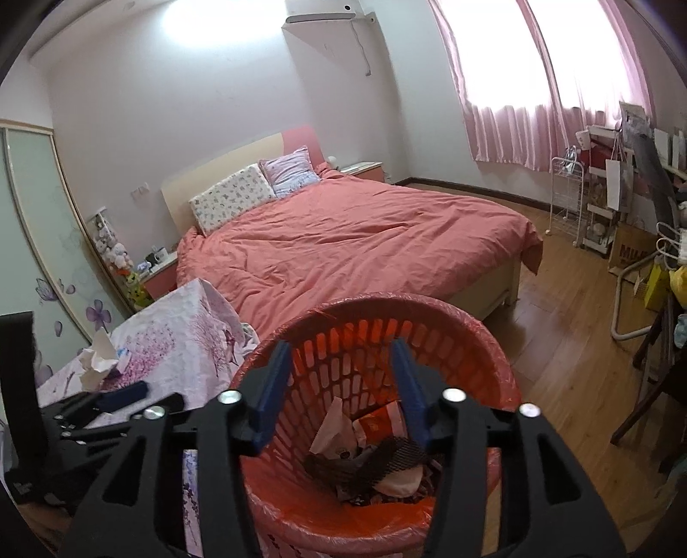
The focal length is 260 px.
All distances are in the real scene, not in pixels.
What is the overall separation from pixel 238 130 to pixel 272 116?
13.39 inches

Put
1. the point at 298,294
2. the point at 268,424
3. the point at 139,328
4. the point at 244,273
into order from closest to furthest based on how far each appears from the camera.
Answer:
the point at 268,424, the point at 139,328, the point at 298,294, the point at 244,273

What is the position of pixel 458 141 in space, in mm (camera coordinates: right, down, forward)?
(1122, -1341, 2134)

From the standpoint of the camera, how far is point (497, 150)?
70.51 inches

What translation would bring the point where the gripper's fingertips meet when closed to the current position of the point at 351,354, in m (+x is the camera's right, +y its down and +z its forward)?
(0.011, 0.064, 0.218)

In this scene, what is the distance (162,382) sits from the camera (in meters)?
0.258

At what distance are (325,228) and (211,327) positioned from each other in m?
0.913

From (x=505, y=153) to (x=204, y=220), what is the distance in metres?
2.511

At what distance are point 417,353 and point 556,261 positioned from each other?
148.0cm

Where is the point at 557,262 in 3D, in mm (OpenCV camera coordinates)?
(1275, -107, 1188)

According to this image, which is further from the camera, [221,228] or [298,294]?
[221,228]

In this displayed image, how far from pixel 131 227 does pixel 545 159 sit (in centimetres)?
342.5

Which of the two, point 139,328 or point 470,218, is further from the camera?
point 470,218

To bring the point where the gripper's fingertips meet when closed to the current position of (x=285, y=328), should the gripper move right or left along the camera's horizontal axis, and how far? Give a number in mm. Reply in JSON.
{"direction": "left", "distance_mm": 69}

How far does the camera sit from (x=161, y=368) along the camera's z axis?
280 mm

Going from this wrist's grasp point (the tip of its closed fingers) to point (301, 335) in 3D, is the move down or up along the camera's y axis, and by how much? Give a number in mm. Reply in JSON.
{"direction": "down", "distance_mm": 30}

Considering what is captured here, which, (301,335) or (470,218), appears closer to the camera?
(301,335)

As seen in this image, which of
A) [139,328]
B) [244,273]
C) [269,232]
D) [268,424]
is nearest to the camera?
[268,424]

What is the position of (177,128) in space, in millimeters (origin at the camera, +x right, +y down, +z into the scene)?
(-1409, -1291, 1664)

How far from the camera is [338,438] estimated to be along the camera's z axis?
1.062 feet

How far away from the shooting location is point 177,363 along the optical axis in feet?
0.926

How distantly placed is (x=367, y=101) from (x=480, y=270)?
2502 millimetres

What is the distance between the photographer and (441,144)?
2.329 m

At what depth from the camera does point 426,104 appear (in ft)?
7.139

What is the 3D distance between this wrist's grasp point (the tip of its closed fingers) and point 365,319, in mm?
192

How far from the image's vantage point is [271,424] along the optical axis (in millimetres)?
84

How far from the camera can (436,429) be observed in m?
0.066
